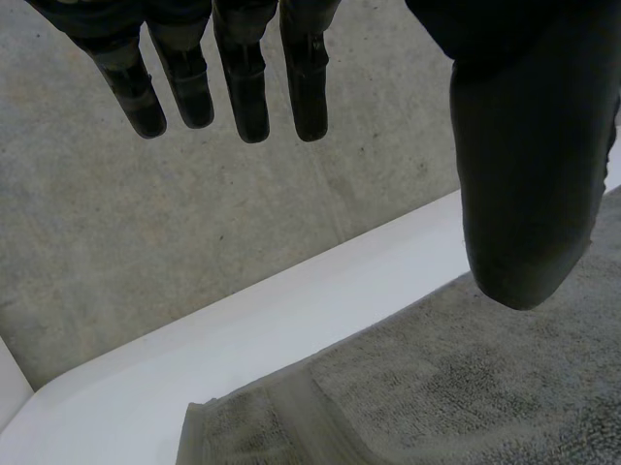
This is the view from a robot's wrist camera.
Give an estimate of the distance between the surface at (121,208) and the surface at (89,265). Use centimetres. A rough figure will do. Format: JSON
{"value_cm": 10}

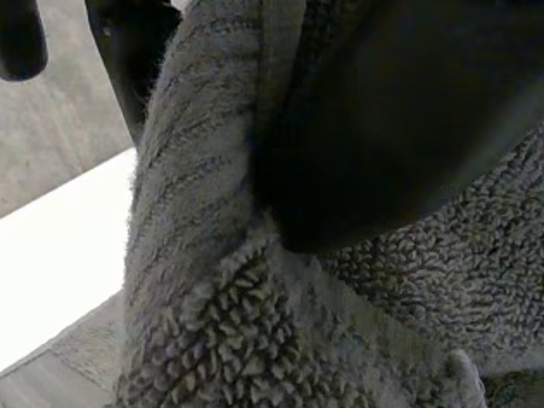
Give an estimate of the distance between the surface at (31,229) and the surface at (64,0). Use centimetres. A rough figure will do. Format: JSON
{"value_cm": 25}

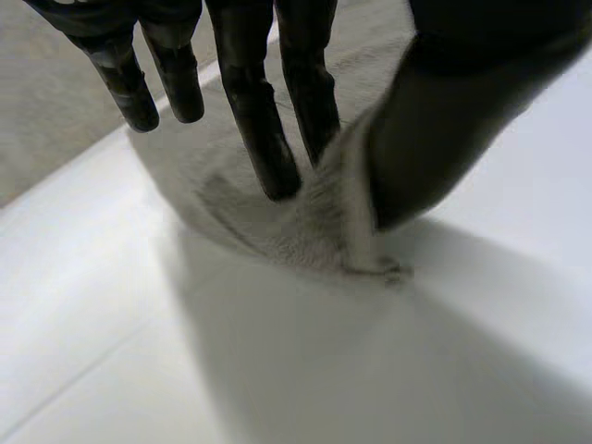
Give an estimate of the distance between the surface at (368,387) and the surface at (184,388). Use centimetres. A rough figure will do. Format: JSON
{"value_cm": 9}

